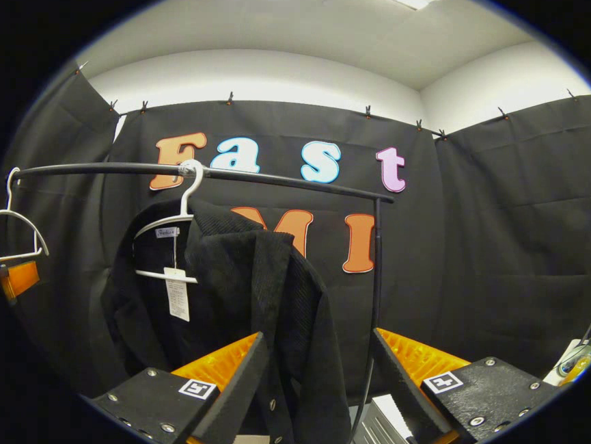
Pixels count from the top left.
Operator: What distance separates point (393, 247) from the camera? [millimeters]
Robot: approx. 1118 millimeters
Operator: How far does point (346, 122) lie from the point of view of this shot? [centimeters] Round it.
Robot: approx. 123 centimeters
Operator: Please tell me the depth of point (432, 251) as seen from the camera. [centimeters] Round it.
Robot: approx. 117 centimeters
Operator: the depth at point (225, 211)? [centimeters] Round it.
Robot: approx. 28 centimeters
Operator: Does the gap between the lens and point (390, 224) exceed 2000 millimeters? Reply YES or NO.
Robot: NO
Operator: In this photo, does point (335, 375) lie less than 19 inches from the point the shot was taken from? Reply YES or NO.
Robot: YES
